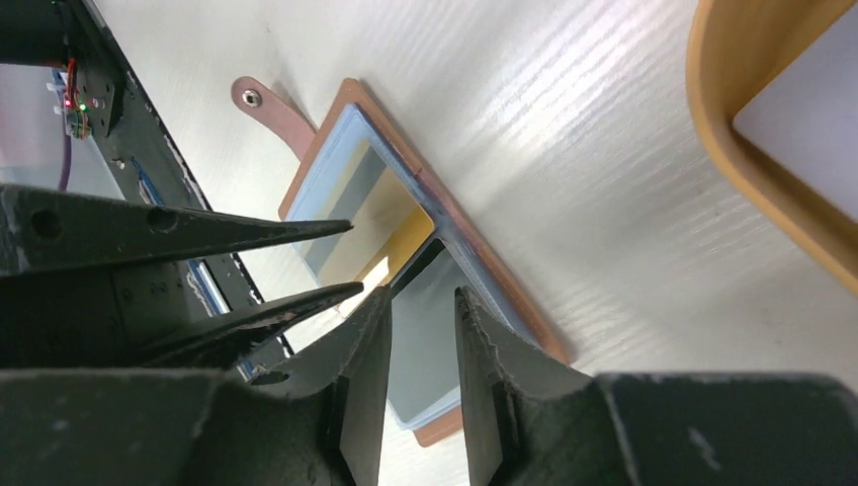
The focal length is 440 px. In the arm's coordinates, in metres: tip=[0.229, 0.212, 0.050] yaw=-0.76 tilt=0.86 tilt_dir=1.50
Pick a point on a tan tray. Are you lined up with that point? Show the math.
Tan tray: pixel (752, 34)
Going straight down, the gripper lands at: (477, 266)
Offset right in the picture ≈ 0.080 m
Offset up in the picture ≈ 0.077 m
Picture right, in the arm's axes = (cos(yaw), sin(yaw)) = (cos(-0.76), sin(-0.76)) = (0.725, -0.689)
Picture up, in the arm's axes = (-sin(yaw), cos(yaw)) = (0.689, 0.725)
Move = offset right × picture right + offset up × picture up = 0.080 × (0.725, -0.689) + 0.077 × (0.689, 0.725) = (0.111, 0.001) m
Goal = tip + move = (0.229, 0.212) + (0.111, 0.001) = (0.340, 0.213) m
Distance to move = √(0.111² + 0.001²) = 0.111 m
Lined up (within 0.02 m)? 0.111 ≥ 0.02, so no
